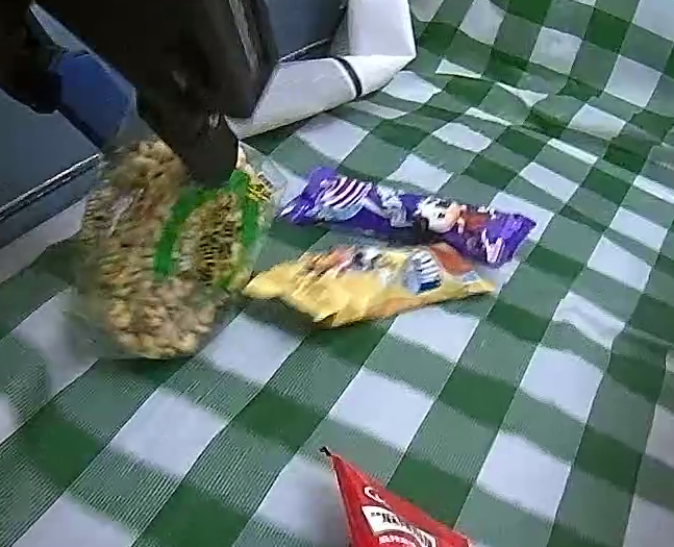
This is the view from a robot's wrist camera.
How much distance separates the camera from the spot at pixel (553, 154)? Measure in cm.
49.6 cm.
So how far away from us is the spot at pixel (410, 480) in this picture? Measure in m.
0.273 m.
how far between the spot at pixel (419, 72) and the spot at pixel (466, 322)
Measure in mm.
276 mm.
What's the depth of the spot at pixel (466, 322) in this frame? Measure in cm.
35.0 cm.
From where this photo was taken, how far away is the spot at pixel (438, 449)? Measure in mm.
288 mm.
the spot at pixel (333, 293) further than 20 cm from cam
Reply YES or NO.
YES.
